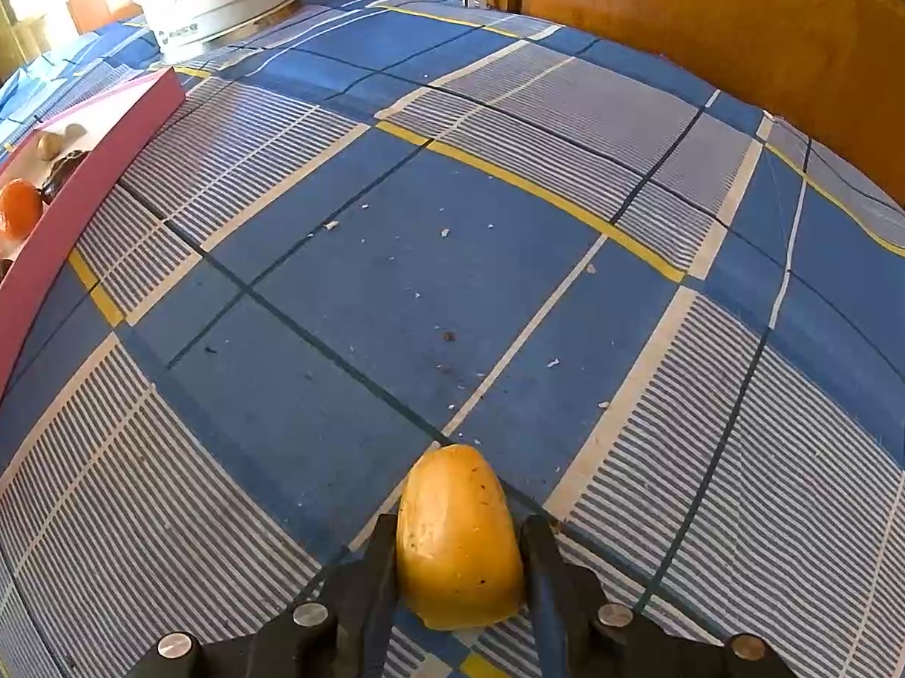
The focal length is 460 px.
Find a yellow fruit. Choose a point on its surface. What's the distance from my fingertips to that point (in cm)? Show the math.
Where the fingertips would meet: at (465, 532), depth ≈ 12.9 cm
Yellow fruit: at (460, 573), depth ≈ 9.6 cm
Forward = object depth - fingertip depth = 9.6 - 12.9 = -3.3 cm
Right of the fingertips ≈ -0.1 cm
Down from the fingertips ≈ 0.0 cm
Straight-line distance = √(forward² + right² + down²) = √((-3.3)² + (-0.1)² + 0.0²) = 3.3 cm
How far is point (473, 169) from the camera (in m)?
0.184
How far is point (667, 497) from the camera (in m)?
0.129
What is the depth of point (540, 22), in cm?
26.4
